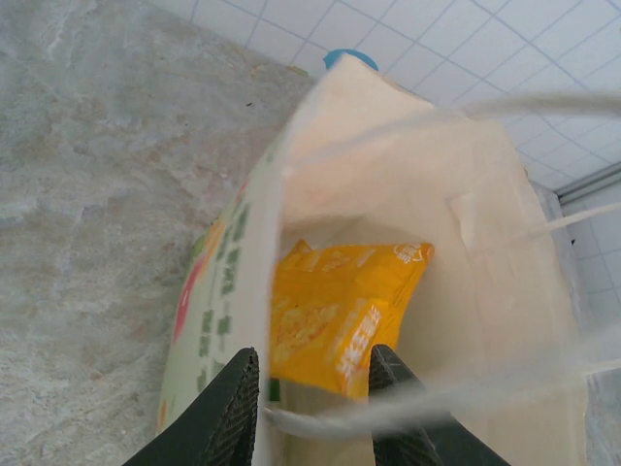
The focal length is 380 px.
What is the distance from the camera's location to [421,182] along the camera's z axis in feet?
0.768

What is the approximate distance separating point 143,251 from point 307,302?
0.659ft

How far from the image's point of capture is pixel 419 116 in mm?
202

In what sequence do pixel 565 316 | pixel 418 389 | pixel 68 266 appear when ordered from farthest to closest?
pixel 68 266, pixel 565 316, pixel 418 389

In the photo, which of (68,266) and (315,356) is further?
(68,266)

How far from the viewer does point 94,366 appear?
30.1cm

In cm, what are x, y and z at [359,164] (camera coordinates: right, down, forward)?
(3.0, -4.2, 23.0)

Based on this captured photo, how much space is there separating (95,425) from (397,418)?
0.303 meters

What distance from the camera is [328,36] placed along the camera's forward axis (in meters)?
0.529

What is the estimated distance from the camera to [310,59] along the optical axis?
56.4cm

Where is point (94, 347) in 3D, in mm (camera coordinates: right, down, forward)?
(-174, 91, 306)

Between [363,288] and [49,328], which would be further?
[49,328]

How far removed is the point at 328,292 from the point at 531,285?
10.4cm

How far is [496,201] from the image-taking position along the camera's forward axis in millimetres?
208

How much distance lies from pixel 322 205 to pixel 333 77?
11.4cm

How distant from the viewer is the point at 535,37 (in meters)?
0.529

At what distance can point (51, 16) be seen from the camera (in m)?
0.392

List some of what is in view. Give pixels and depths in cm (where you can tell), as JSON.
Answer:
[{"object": "yellow packet", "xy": [335, 325], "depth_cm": 19.6}, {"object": "thin white handle", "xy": [320, 419]}]
